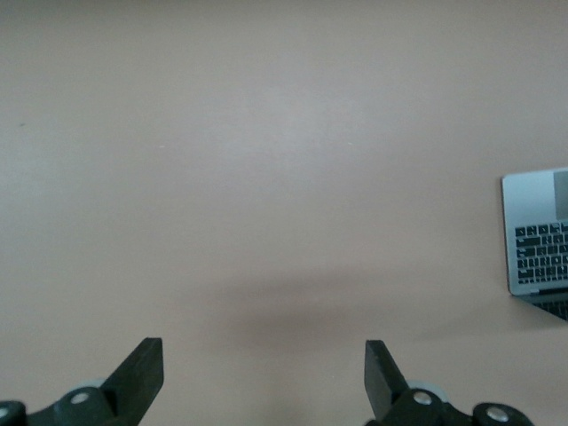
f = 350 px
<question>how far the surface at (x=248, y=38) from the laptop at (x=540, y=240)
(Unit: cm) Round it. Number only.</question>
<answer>61</answer>
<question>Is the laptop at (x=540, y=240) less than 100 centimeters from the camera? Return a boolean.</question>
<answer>True</answer>
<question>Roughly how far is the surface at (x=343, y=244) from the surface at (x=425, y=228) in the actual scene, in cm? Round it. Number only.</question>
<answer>14</answer>
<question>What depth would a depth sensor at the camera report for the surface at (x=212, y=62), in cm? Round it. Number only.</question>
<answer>59</answer>
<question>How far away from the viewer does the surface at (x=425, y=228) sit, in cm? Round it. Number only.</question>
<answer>59</answer>
